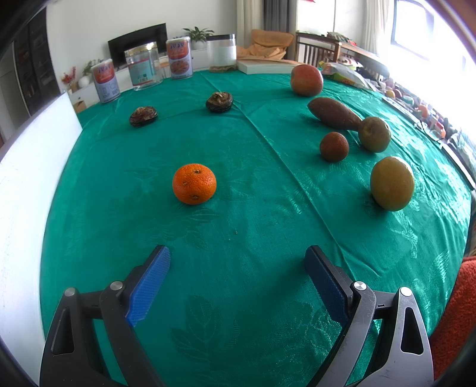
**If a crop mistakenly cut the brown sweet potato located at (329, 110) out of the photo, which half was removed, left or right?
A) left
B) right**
B

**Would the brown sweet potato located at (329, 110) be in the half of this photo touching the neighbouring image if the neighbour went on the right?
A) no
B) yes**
B

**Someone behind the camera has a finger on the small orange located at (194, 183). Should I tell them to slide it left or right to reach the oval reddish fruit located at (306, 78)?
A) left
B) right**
B

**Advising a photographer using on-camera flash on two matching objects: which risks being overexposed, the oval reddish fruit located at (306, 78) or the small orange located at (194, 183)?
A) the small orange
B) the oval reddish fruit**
A

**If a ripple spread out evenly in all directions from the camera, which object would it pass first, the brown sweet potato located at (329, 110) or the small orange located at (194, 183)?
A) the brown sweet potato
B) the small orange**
B

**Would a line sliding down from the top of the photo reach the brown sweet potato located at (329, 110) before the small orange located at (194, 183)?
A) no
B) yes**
B

